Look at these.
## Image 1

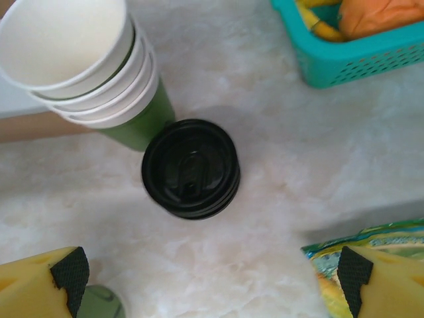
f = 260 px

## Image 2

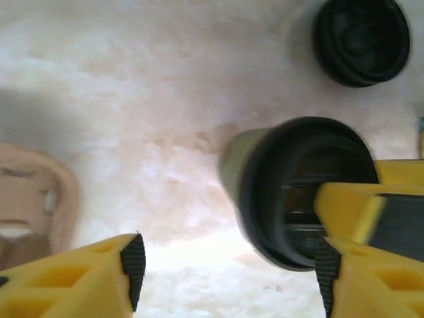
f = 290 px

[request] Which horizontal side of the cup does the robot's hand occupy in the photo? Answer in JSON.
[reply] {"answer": "left"}
